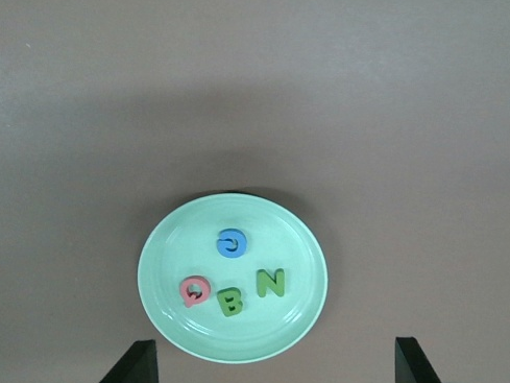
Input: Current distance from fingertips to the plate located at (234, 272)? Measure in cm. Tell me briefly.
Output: Close to 29.0 centimeters.
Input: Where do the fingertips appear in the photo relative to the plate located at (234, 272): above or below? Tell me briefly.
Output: In the photo, the fingertips are below the plate located at (234, 272).
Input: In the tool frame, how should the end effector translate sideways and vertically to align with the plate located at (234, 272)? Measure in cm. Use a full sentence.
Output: It's 6.2 centimeters left and 5.4 centimeters down in the gripper's frame.
